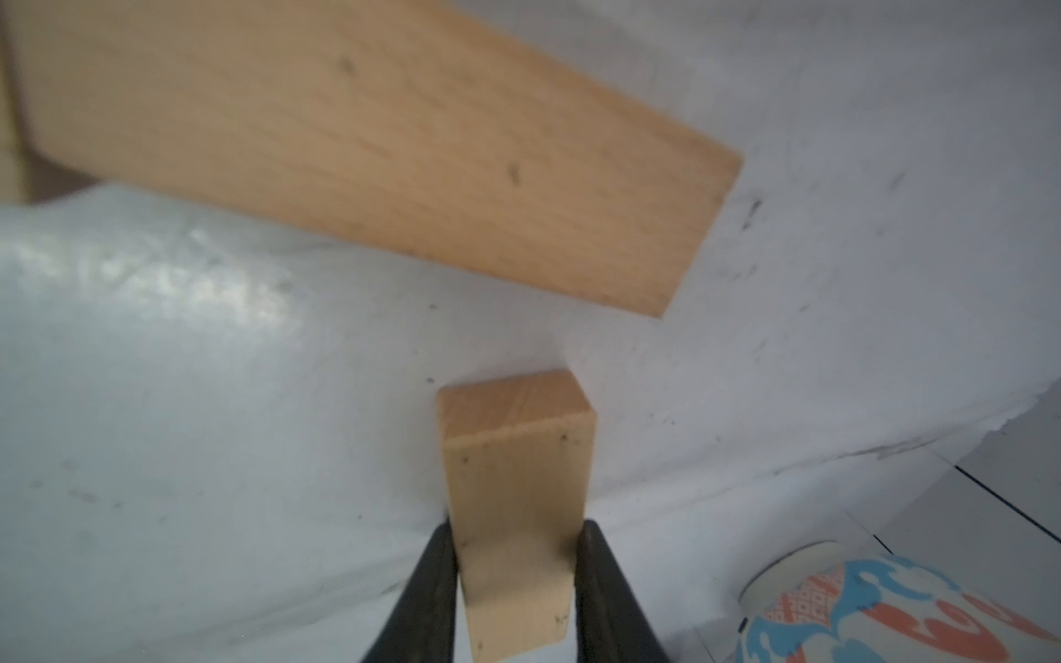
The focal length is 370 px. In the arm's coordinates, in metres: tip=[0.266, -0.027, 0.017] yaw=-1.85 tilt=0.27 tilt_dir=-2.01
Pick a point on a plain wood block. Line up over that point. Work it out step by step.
Plain wood block: at (517, 588)
Going straight down, the gripper lands at: (518, 542)
Gap right in the picture: about -0.003 m
Gap up in the picture: about -0.004 m
Picture right, in the arm's axes = (cos(yaw), sin(yaw)) = (cos(-1.85), sin(-1.85)) = (-0.276, -0.961)
Picture up, in the arm's axes = (-sin(yaw), cos(yaw)) = (0.961, -0.276)
Move = gap right * picture right + gap up * picture up = -0.003 * (-0.276, -0.961) + (-0.004) * (0.961, -0.276) = (-0.003, 0.004) m
New position = tip + move = (0.266, -0.027) + (-0.003, 0.004) = (0.263, -0.023) m
Length of the move = sqrt((-0.003)^2 + 0.004^2) = 0.005 m
Lined up before moving (within 0.02 m)? 0.005 < 0.02, so yes
